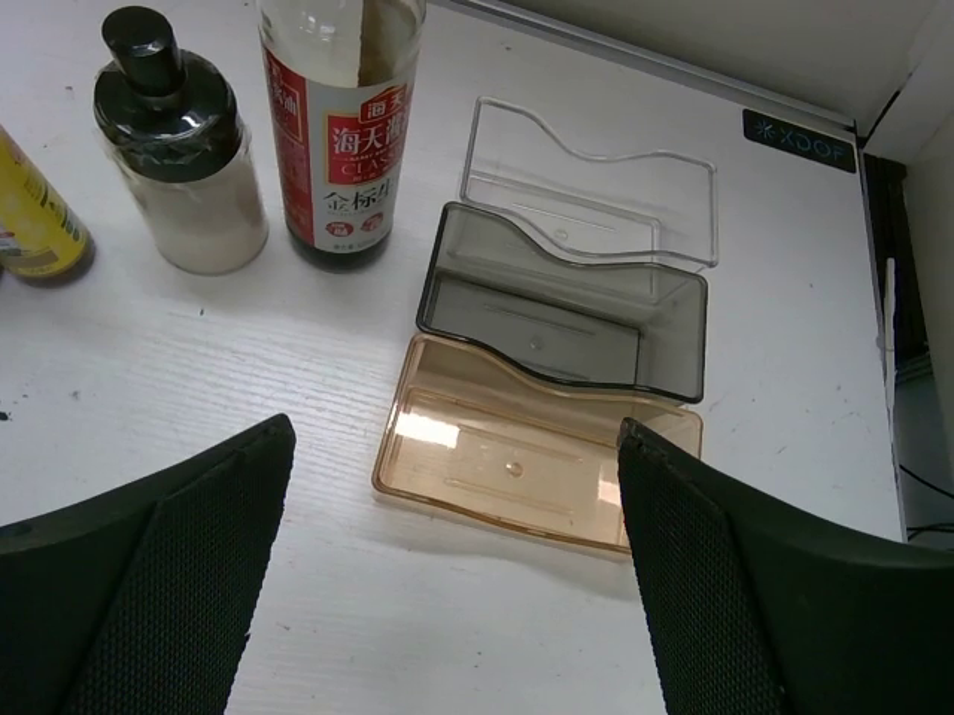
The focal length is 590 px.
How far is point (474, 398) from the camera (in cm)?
35.0
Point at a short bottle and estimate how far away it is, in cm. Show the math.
Pixel: (164, 103)
Edges: (120, 166), (237, 111)
Size in pixels = √((237 − 120)² + (166 − 111)²) = 129 px
Real size ≈ 5.8 cm
Distance from the camera = focal length × real size ÷ size in pixels = 590 × 5.8 ÷ 129 = 26.5 cm
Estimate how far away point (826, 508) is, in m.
0.387
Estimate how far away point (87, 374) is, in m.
0.310
